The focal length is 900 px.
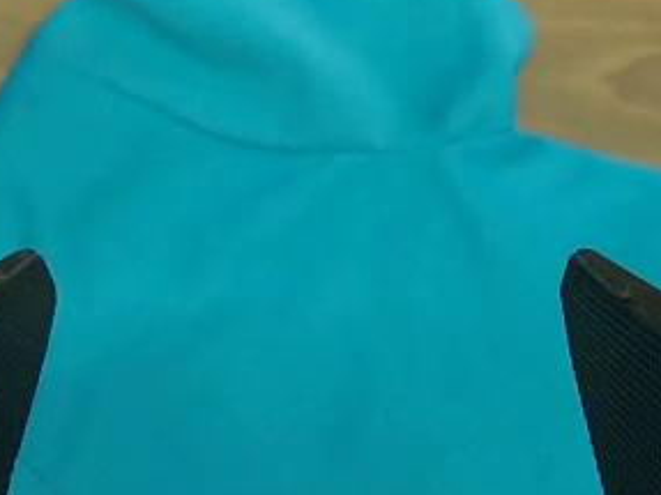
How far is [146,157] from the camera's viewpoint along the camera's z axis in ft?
1.009

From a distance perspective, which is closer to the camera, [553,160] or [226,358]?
[226,358]

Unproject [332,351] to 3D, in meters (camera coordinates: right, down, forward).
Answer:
(0.001, 0.035, 0.319)

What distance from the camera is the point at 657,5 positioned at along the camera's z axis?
0.369 m

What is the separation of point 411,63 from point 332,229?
0.230ft

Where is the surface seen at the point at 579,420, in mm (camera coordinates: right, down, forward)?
(92, 64, 341)

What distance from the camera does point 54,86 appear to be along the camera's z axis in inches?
11.84

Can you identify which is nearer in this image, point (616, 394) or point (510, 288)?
point (616, 394)

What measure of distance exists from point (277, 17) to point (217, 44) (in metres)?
0.025

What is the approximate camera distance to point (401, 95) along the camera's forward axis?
0.333m

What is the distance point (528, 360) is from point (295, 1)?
158 mm

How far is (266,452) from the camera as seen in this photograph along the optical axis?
0.310 m

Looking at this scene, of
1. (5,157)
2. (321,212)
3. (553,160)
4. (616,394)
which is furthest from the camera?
(553,160)

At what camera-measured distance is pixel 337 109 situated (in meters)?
0.326

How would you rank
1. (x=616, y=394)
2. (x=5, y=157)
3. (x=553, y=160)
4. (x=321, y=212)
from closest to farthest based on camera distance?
1. (x=616, y=394)
2. (x=5, y=157)
3. (x=321, y=212)
4. (x=553, y=160)

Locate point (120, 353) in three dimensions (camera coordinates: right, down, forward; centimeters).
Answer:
(-6.9, 3.4, 30.0)

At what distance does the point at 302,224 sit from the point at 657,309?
0.695ft

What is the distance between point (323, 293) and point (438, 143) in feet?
0.234

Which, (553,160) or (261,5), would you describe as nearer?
(261,5)

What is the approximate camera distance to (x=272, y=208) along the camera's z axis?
1.042 ft

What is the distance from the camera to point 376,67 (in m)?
0.331

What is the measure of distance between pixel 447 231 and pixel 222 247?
8.3cm

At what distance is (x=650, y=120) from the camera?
362mm
